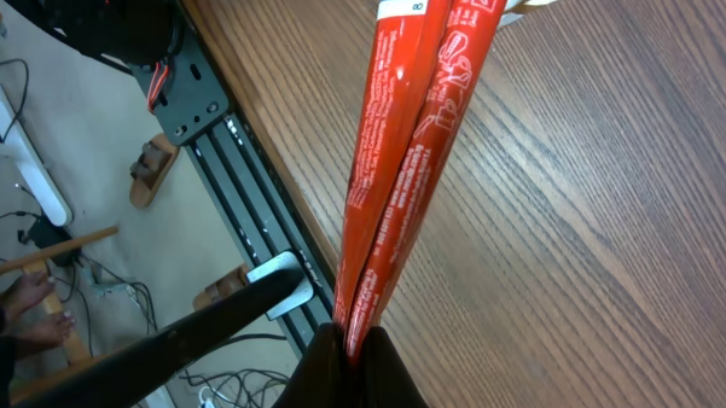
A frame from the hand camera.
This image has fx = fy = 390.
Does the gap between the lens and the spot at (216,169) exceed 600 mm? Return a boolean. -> False
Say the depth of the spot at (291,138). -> The camera sees the spot at (291,138) at a depth of 353 mm.
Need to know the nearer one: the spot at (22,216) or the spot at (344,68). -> In this photo, of the spot at (22,216) and the spot at (344,68), the one closer to the camera is the spot at (344,68).
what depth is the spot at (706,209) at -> The spot at (706,209) has a depth from the camera of 277 mm.
